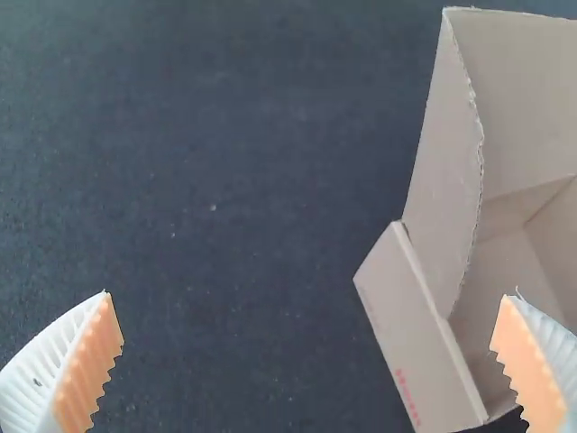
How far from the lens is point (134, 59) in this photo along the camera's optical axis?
419 mm

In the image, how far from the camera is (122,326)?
30.2 centimetres

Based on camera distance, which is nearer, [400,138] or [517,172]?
[517,172]

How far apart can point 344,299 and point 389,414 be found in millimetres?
88

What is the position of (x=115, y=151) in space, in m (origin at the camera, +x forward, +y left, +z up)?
(0.366, 0.156, 0.059)

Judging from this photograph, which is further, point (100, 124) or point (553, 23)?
point (100, 124)

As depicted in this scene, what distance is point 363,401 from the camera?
0.310 m

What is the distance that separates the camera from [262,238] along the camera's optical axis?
35.4 centimetres

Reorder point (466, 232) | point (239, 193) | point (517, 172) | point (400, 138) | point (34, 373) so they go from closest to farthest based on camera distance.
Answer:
point (34, 373) < point (466, 232) < point (517, 172) < point (239, 193) < point (400, 138)

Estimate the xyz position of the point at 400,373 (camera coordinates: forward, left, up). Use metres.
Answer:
(0.306, -0.058, -0.096)

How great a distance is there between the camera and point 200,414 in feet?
0.937

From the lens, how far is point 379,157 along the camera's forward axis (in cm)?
41.2

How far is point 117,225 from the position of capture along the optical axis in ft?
1.102

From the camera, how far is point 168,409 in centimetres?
28.3

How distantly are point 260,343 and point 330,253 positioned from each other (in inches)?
3.34

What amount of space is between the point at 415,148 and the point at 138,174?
0.235 metres

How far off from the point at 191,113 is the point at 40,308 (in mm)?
205

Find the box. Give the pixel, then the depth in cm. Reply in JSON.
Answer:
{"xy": [469, 235], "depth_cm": 18.1}
